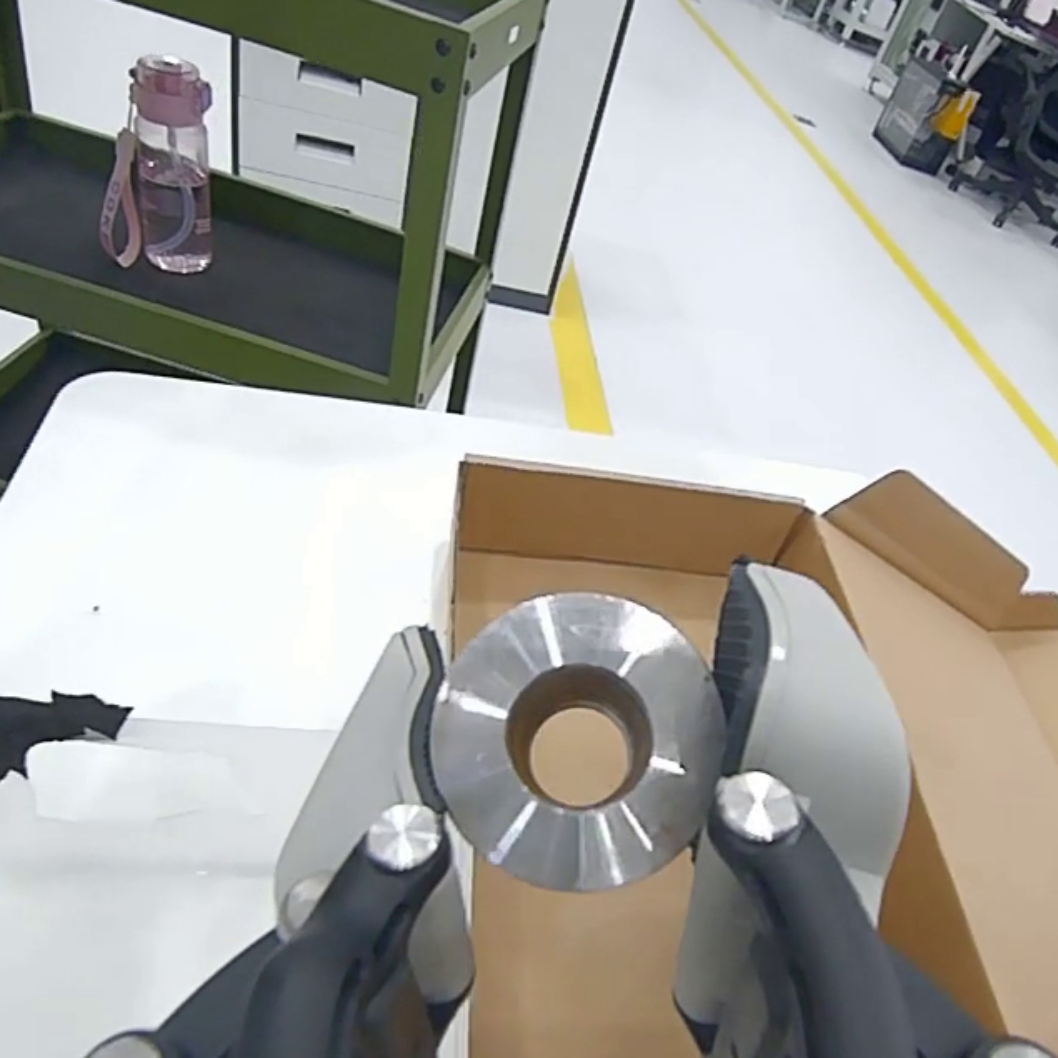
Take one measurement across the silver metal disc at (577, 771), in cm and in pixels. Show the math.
Physical size: about 4.1 cm
Edge pixels: (577, 593), (577, 890)
Size in the image = 890 - 593 = 297 px
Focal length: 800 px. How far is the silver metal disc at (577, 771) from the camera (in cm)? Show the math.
Depth = focal length * physical size / size in the image = 800 * 4.1 / 297 = 11.0 cm
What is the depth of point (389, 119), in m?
1.605
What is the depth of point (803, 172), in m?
3.212
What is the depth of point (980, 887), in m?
0.348
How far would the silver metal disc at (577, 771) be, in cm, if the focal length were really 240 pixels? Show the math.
Depth = focal length * physical size / size in the image = 240 * 4.1 / 297 = 3.3 cm
